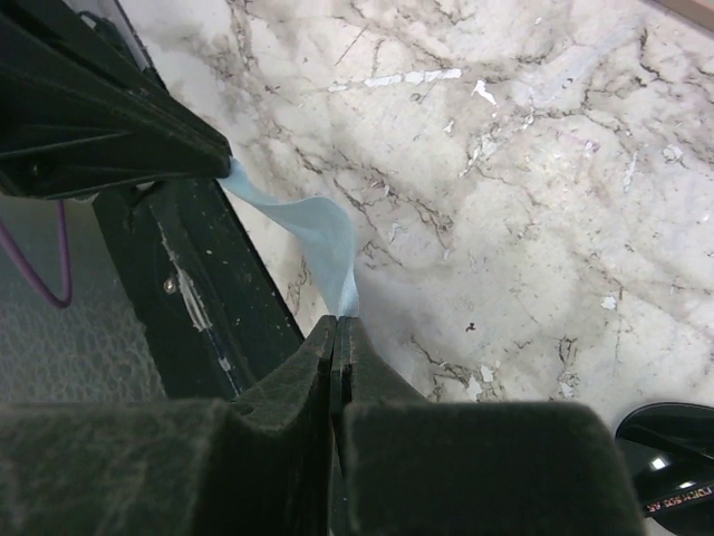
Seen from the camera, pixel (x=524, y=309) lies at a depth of 22.1 cm.
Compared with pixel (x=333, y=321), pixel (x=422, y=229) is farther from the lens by 11.3 cm.
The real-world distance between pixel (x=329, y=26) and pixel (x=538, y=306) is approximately 22.9 cm.
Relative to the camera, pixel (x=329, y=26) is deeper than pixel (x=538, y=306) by 8.0 cm.
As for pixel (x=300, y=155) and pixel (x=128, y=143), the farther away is pixel (x=300, y=155).
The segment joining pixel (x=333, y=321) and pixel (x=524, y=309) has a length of 12.3 cm.
